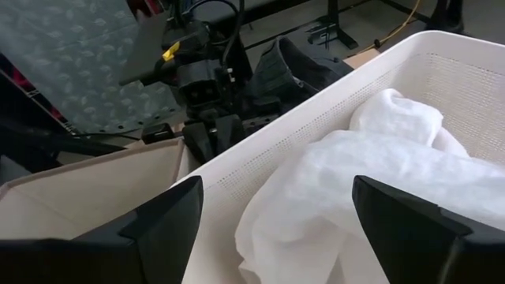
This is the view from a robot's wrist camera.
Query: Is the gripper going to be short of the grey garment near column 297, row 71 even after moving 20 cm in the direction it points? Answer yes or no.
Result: Yes.
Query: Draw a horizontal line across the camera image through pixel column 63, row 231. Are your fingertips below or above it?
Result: Above.
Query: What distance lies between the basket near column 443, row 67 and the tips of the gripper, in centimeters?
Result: 32.4 cm.
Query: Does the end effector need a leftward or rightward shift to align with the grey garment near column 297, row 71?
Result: Right.
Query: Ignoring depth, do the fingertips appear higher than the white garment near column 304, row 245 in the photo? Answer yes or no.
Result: Yes.
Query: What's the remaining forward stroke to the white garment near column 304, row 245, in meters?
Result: 0.071 m.
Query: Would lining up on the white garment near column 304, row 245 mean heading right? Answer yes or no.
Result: Yes.
